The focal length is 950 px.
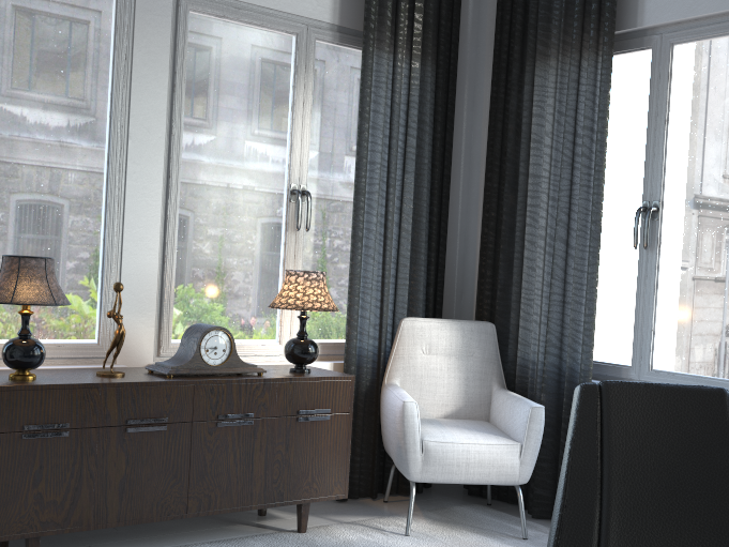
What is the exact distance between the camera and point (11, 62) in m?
3.34

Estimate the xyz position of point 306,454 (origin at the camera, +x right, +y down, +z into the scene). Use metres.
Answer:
(-0.22, 0.68, 3.57)

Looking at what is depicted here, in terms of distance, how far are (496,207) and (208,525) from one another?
191cm

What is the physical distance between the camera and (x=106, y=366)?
3510mm

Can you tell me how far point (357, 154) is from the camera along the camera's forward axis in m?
4.12

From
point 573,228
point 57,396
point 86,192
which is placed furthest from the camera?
point 573,228

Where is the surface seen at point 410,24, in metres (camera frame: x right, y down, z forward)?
(0.21, -1.12, 4.29)

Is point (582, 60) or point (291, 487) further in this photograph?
point (582, 60)

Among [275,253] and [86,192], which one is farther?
[275,253]

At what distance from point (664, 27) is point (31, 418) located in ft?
9.38

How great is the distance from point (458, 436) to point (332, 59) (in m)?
1.73

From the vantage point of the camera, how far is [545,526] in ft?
13.0

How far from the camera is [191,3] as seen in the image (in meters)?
3.73

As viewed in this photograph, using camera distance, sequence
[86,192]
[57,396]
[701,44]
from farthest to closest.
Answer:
[701,44] > [86,192] > [57,396]

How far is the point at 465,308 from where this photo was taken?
4.69 m

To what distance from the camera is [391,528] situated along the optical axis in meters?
3.76

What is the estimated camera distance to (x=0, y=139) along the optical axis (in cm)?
333

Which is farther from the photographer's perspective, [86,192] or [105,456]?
[86,192]

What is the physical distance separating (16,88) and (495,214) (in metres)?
2.14

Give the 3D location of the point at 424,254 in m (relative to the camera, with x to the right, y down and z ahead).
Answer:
(0.27, -0.09, 4.32)

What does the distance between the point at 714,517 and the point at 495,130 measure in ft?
8.87

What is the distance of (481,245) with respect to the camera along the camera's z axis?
450 centimetres

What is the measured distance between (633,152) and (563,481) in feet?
7.69
